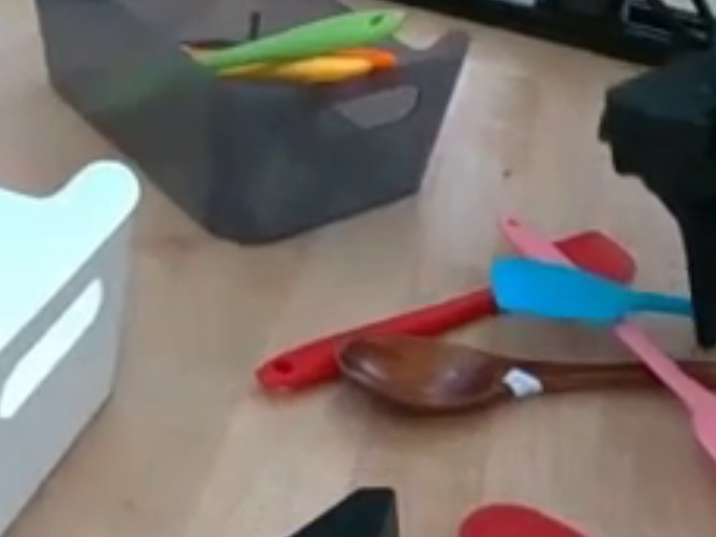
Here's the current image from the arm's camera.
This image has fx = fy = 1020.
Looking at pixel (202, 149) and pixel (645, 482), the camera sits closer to pixel (645, 482).
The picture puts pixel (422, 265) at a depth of 470 millimetres.
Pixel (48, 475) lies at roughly 347 millimetres from the camera.
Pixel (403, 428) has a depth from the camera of 383 millimetres.
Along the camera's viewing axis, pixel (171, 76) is 442 millimetres out.
